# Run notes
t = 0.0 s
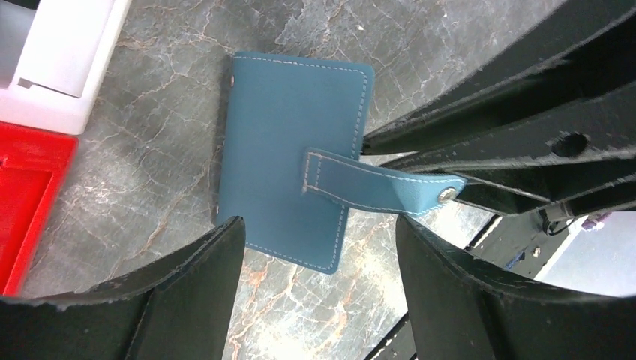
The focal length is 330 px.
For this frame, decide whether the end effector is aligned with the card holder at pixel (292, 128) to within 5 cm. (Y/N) Y.
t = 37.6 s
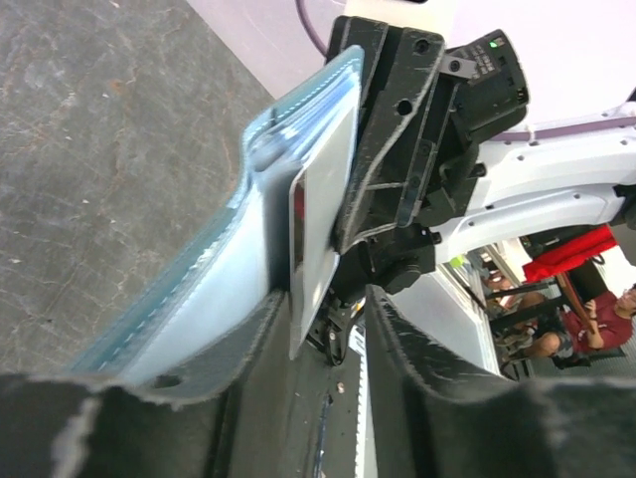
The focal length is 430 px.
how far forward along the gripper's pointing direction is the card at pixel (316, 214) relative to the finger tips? 2.4 cm or so.
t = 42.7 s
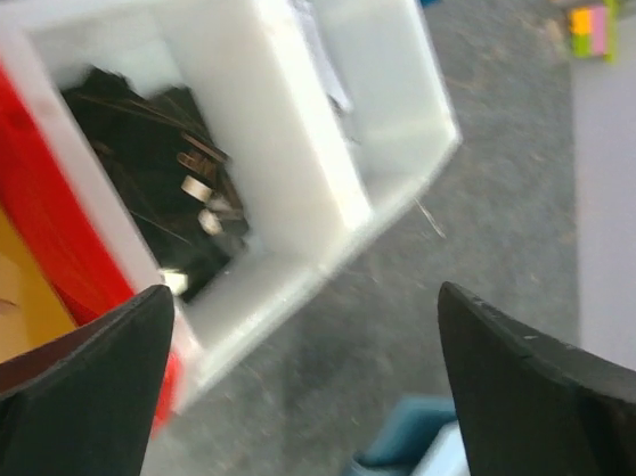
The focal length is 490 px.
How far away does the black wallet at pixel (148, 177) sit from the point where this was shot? Looks like 25.2 cm.
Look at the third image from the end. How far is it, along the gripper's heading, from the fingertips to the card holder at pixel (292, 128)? 4.1 cm.
